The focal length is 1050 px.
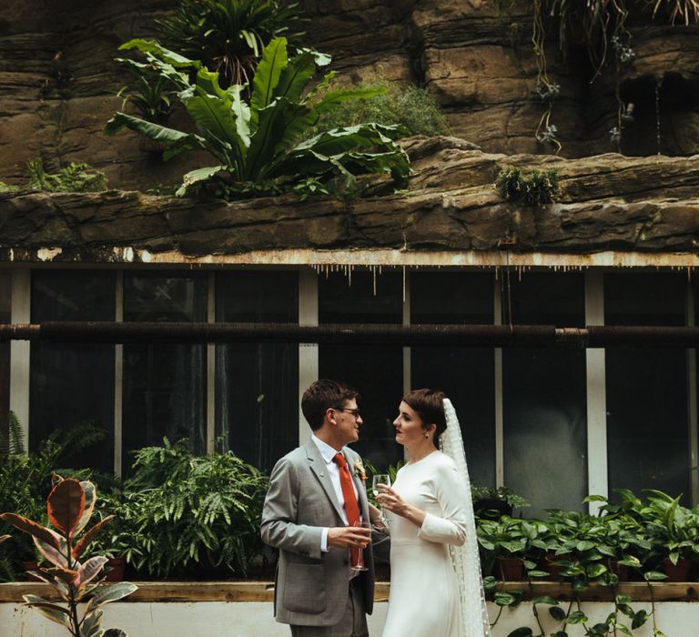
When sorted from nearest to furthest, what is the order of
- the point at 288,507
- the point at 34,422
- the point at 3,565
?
the point at 288,507 → the point at 3,565 → the point at 34,422

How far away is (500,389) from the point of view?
910 centimetres

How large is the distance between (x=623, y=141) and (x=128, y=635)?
7.39 m

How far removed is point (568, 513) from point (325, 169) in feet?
11.5

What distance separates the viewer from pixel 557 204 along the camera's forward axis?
8.64 meters

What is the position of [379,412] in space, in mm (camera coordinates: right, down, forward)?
(263, 814, 9078)

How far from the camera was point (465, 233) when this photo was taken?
8.57 m

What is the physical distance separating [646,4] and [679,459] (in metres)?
5.08

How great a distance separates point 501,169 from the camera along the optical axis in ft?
29.6

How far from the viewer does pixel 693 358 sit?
9133mm

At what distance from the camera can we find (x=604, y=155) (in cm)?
931

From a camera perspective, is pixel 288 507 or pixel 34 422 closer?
pixel 288 507

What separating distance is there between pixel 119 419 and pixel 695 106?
705 centimetres

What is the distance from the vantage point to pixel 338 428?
5.56 m

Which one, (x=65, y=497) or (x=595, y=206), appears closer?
(x=65, y=497)

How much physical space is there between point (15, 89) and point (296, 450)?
27.1 ft

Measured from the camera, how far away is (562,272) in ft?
29.9

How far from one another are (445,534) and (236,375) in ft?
13.7

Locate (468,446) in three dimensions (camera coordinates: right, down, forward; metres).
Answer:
(1.03, 1.10, 9.08)

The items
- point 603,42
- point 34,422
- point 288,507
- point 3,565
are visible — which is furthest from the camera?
point 603,42

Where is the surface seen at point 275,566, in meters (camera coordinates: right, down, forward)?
(-0.58, 1.93, 8.17)

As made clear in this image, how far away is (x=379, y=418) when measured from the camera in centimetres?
908

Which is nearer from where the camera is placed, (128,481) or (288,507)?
(288,507)
